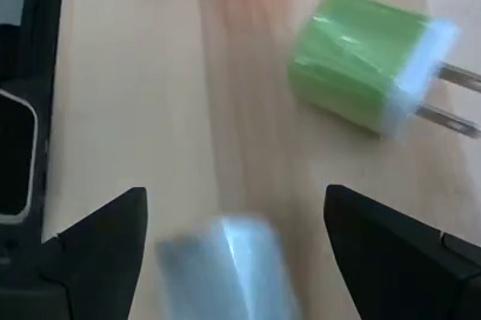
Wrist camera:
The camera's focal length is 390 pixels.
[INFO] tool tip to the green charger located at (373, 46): 0.054 m
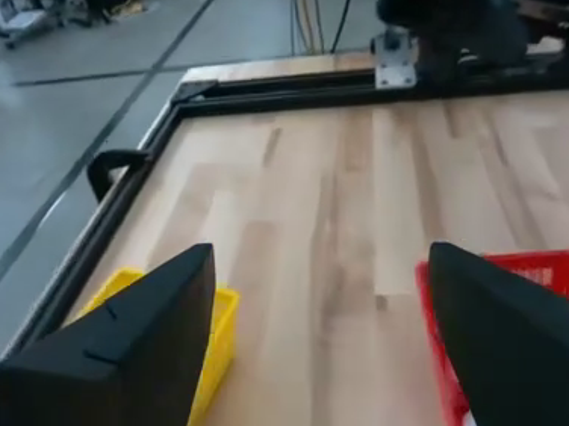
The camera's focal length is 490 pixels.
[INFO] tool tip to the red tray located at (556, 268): 0.290 m
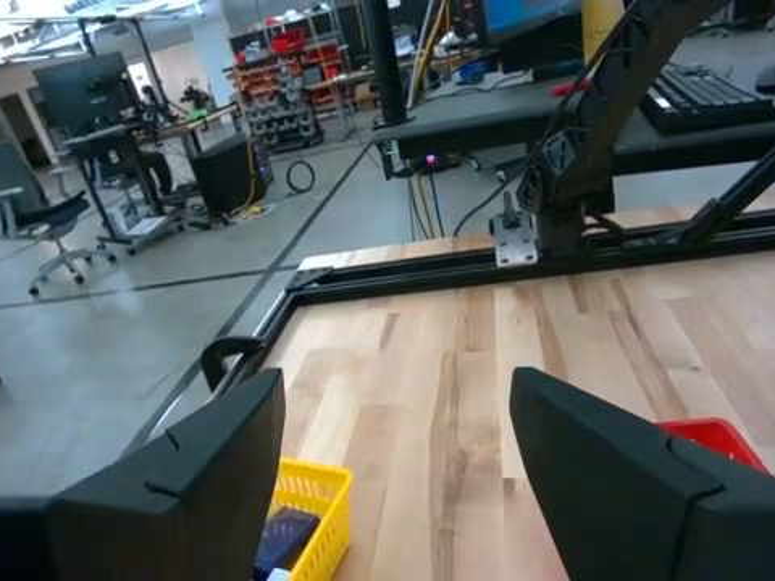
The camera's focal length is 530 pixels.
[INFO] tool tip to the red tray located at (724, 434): 0.296 m
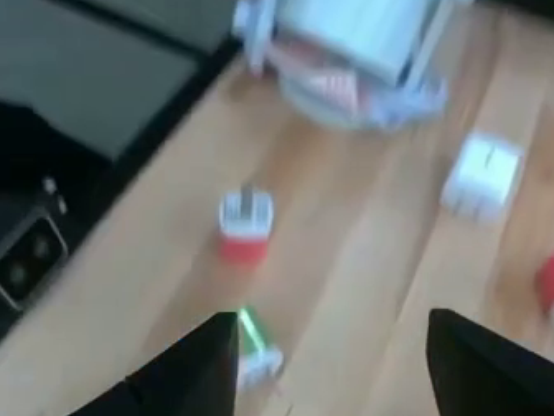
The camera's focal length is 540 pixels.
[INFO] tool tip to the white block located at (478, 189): 0.267 m
